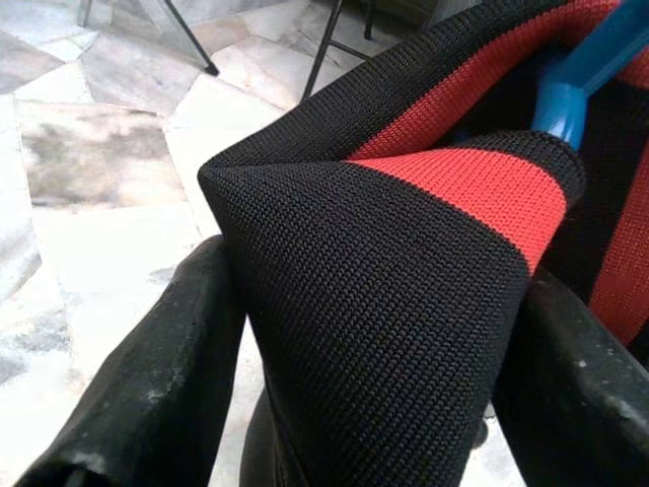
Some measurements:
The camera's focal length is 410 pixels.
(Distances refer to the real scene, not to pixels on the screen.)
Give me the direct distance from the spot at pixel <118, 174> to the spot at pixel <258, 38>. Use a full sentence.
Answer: In the real scene, the spot at pixel <118, 174> and the spot at pixel <258, 38> are separated by 60.9 centimeters, point to point.
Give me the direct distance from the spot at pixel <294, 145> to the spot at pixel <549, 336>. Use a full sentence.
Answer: In the real scene, the spot at pixel <294, 145> and the spot at pixel <549, 336> are separated by 6.1 centimeters, point to point.
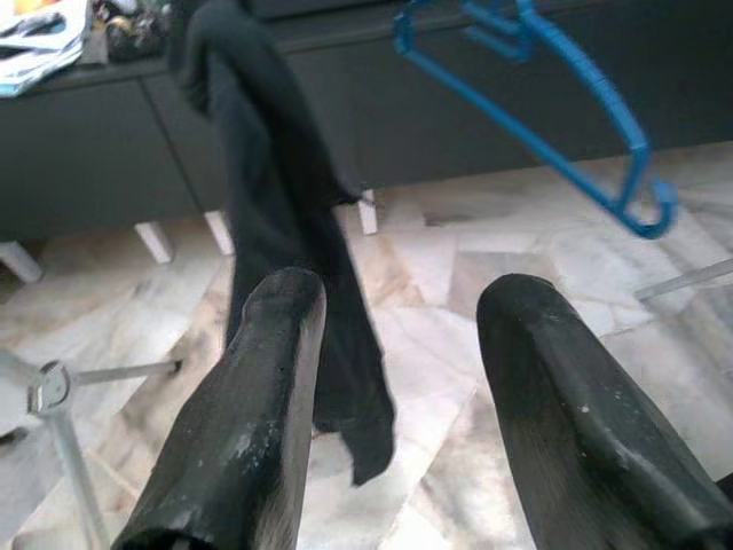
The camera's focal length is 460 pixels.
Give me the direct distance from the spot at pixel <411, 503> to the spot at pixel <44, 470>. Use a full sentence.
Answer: In the real scene, the spot at pixel <411, 503> and the spot at pixel <44, 470> are separated by 69.1 centimeters, point to point.
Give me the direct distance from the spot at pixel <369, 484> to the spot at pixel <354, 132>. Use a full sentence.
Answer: In the real scene, the spot at pixel <369, 484> and the spot at pixel <354, 132> are separated by 65.0 centimeters, point to point.
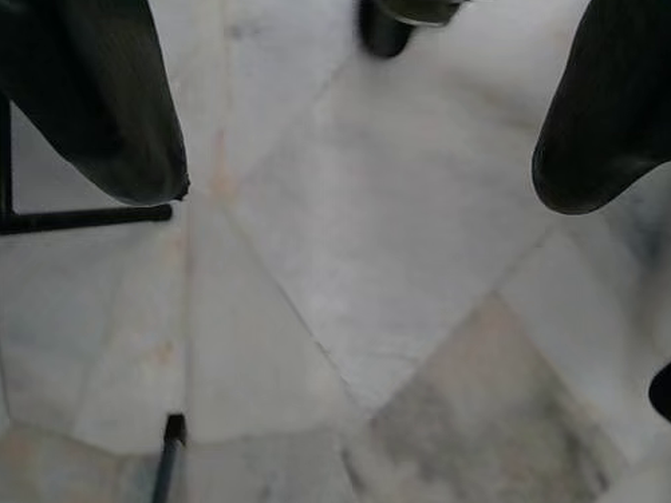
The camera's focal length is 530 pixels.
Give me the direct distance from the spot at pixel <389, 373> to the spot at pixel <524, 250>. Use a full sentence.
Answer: In the real scene, the spot at pixel <389, 373> and the spot at pixel <524, 250> are separated by 22.7 centimeters, point to point.
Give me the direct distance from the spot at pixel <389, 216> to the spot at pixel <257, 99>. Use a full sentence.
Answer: In the real scene, the spot at pixel <389, 216> and the spot at pixel <257, 99> are separated by 20.6 centimeters, point to point.
